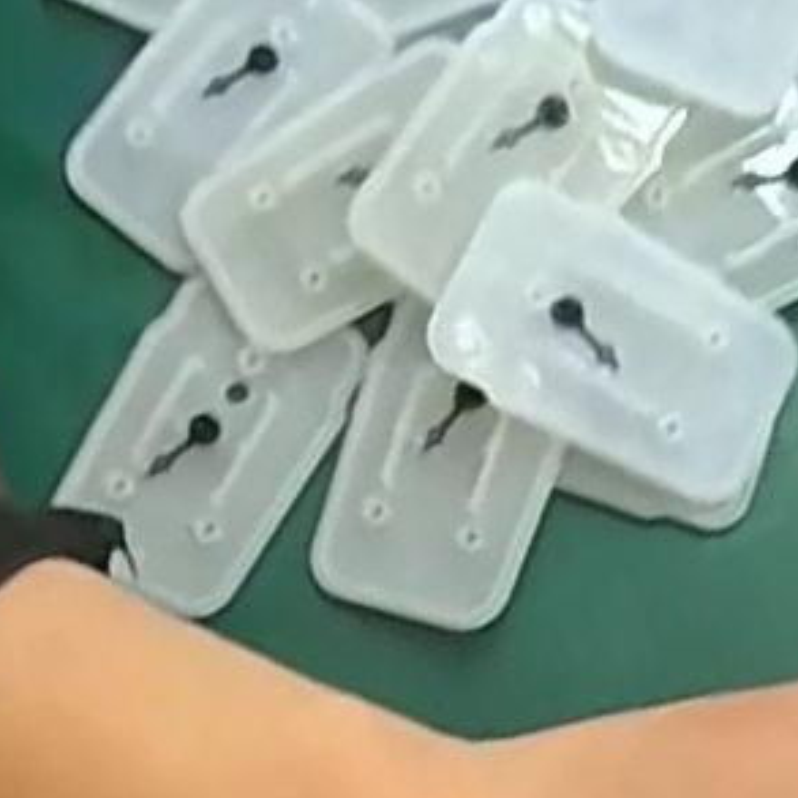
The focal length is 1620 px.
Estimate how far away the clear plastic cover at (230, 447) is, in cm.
33.0
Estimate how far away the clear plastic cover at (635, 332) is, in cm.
32.0
